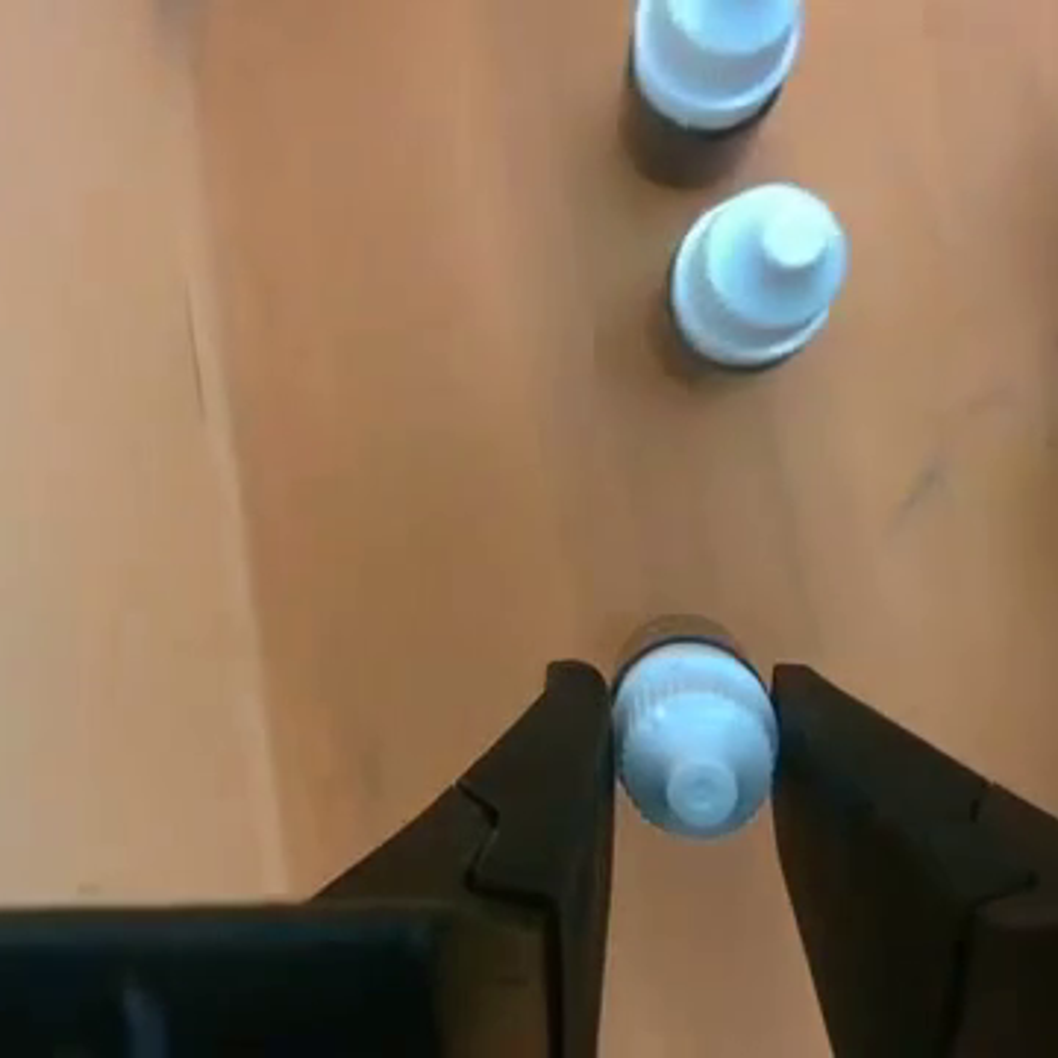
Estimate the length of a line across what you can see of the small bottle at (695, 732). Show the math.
Actual size ≈ 1.9 cm
Endpoints: (695, 642), (695, 836)
Size in pixels = 836 - 642 = 194 px
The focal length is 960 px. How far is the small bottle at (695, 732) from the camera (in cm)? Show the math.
Depth = focal length × actual size / size in pixels = 960 × 1.9 / 194 = 9.4 cm
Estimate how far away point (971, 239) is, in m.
0.134
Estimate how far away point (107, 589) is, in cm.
13.6
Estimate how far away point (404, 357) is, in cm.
13.4
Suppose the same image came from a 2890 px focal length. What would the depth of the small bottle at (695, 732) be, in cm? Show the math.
Depth = focal length × actual size / size in pixels = 2890 × 1.9 / 194 = 28.3 cm
